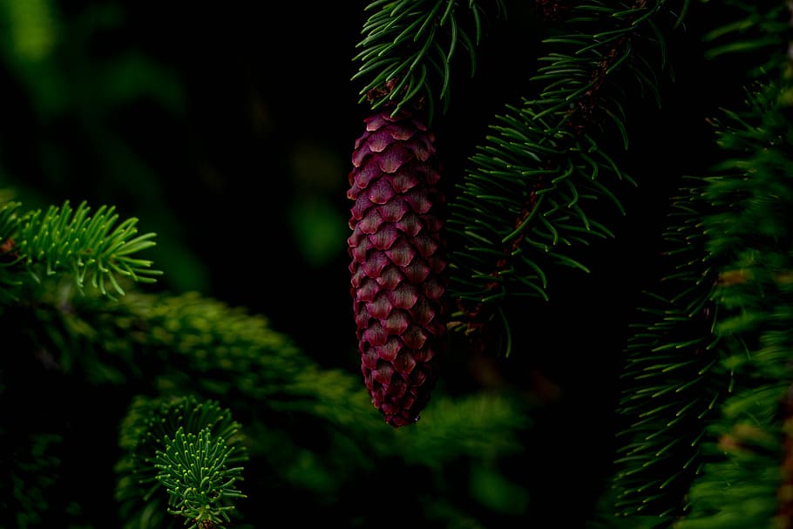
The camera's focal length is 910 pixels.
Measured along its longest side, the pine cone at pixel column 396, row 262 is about 10.8 centimetres.
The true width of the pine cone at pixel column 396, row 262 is 3.2 centimetres.
